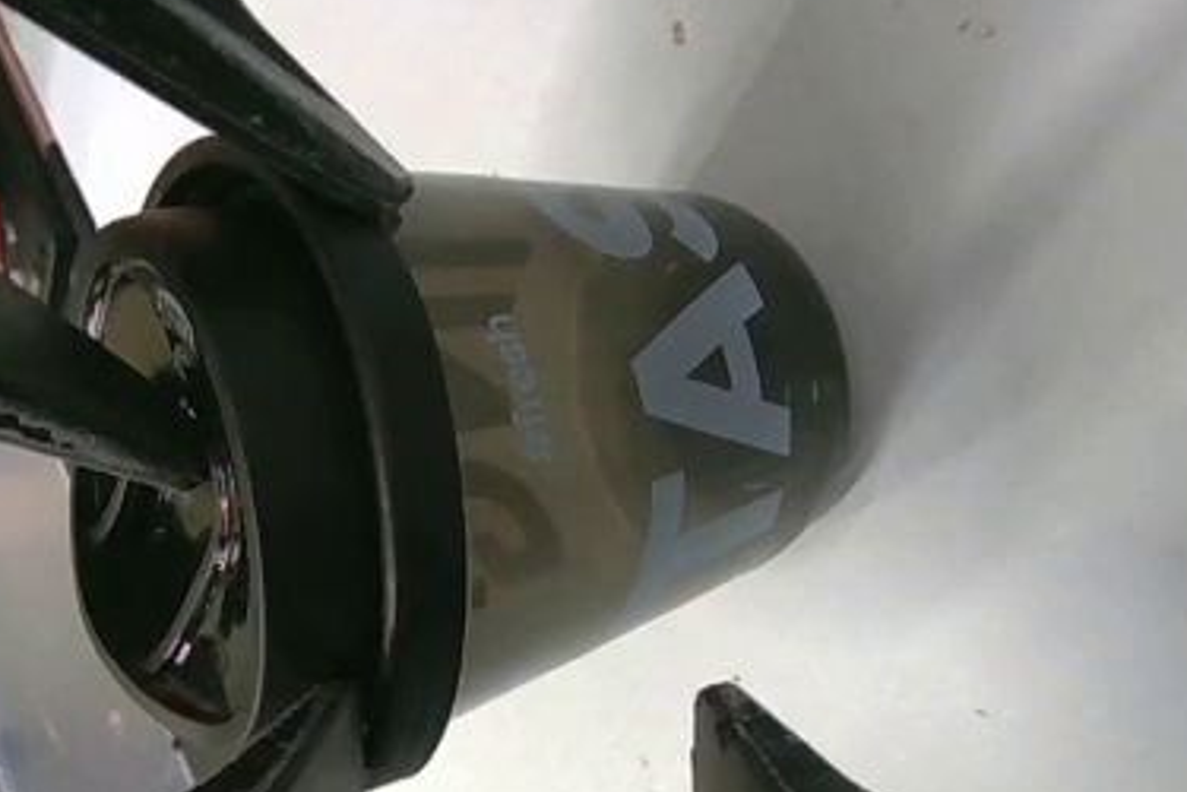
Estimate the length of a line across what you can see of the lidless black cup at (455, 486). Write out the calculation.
True size ≈ 7.2 cm
Edges: (443, 723), (471, 179)
Apparent size = √((471 − 443)² + (723 − 179)²) = 545 px
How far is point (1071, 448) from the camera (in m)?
0.17
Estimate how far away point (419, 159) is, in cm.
28.9
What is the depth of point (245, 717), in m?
0.15
